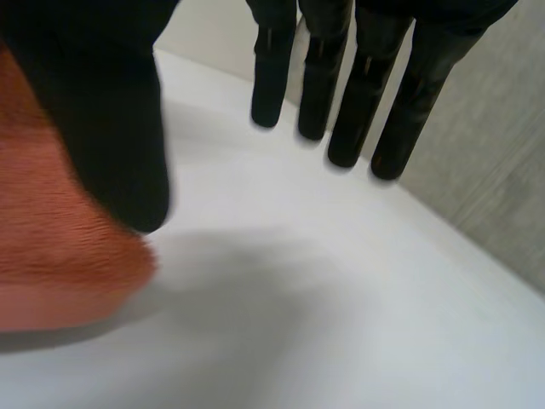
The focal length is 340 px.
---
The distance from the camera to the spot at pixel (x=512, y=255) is 20.3in.
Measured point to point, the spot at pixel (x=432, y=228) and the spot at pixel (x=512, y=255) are 5.3in apart.
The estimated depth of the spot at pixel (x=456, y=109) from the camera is 22.7in.
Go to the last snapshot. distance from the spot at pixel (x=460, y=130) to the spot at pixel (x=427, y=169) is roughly 3.4in
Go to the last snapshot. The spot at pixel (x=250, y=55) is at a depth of 31.1in.
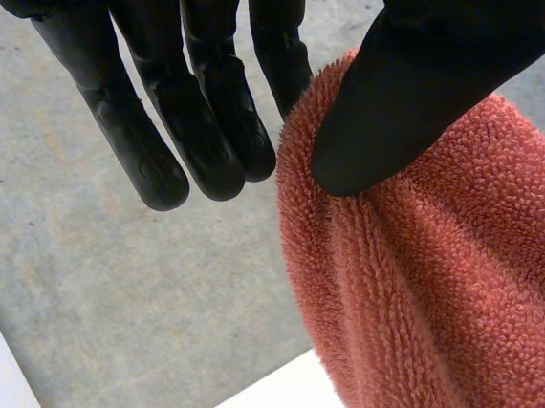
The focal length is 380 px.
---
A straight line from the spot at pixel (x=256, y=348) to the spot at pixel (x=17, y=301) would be 17.8in long.
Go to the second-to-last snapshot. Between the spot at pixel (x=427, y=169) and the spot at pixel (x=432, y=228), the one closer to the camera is the spot at pixel (x=432, y=228).
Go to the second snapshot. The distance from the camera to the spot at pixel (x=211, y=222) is 29.1in.
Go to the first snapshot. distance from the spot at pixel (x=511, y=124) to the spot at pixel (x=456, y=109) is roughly 3.4in
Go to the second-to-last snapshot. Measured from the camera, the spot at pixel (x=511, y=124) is 20.5in away.
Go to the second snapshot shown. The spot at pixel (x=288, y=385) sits 26.6in from the camera.
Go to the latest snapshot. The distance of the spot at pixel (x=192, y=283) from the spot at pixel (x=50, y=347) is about 11.0in.
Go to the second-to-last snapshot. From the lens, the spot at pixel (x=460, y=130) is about 22.5in away.
